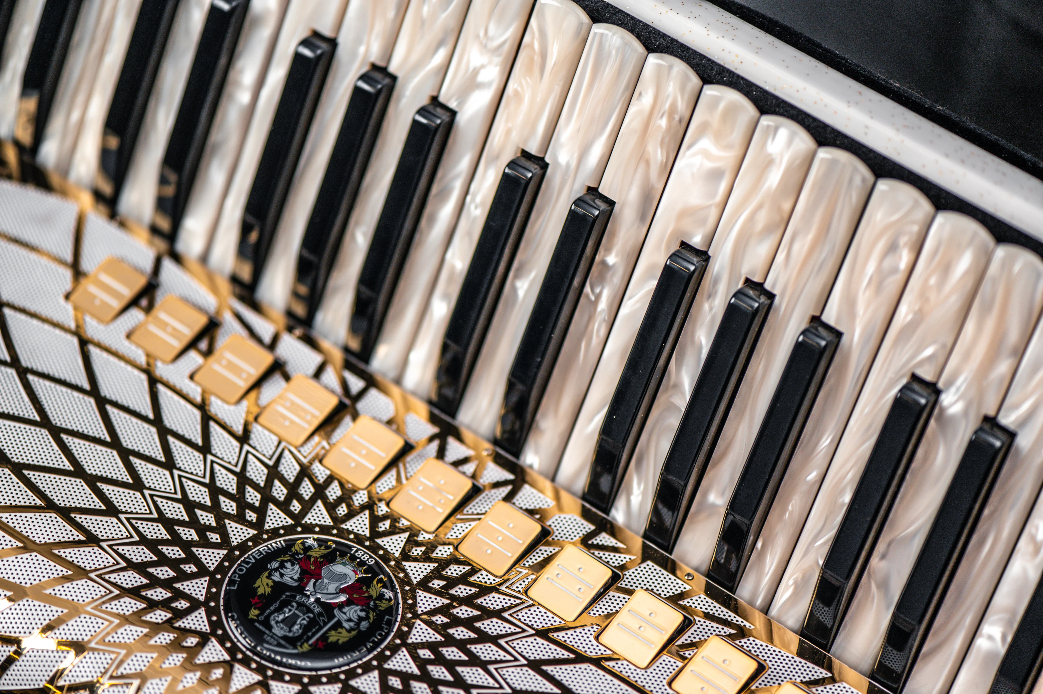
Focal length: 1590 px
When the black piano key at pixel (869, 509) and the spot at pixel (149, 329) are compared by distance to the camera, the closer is the black piano key at pixel (869, 509).
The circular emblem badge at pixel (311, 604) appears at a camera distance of 0.465 metres.
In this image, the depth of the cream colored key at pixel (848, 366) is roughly 0.472 metres.
